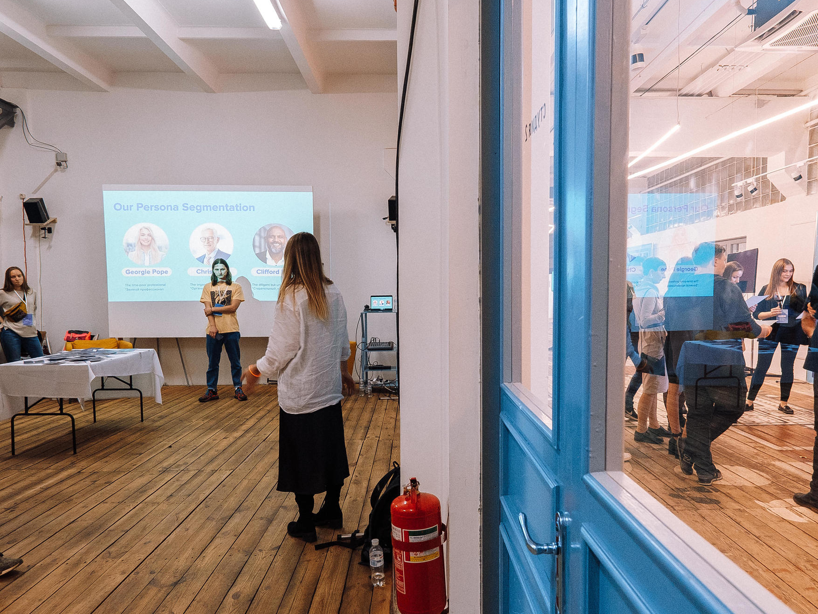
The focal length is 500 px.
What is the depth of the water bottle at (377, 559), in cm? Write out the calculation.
Edge pixels: (375, 538), (378, 586)
True span ≈ 23.5 cm
Span in pixels = √((378 − 375)² + (586 − 538)²) = 48 px
Depth = focal length × true span ÷ span in pixels = 500 × 23.5 ÷ 48 = 244.8 cm
